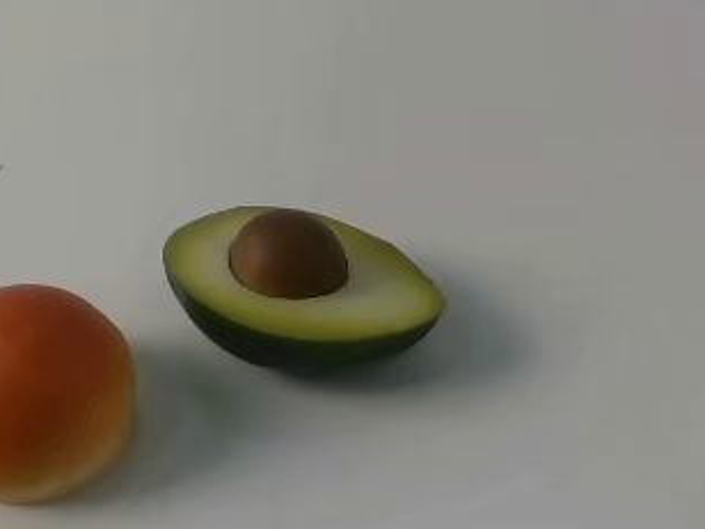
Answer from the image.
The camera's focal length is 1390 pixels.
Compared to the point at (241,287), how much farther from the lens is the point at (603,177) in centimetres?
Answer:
roughly 8.2 cm
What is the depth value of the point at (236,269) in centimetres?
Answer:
roughly 43.6 cm
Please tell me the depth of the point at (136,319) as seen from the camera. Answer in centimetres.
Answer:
roughly 47.7 cm
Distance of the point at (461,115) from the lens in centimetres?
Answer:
roughly 53.8 cm
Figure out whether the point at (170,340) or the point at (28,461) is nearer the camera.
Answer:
the point at (28,461)
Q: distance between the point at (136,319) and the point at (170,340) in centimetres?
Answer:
roughly 1.5 cm
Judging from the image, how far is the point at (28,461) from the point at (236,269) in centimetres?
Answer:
roughly 8.5 cm
